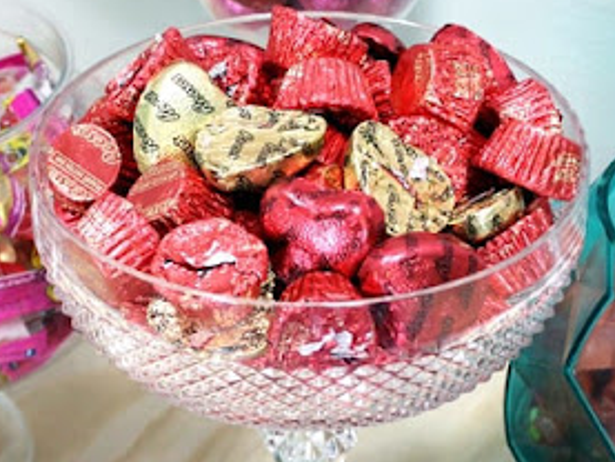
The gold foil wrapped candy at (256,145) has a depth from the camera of 76.5 centimetres.
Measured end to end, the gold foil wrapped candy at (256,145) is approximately 3.7 centimetres.
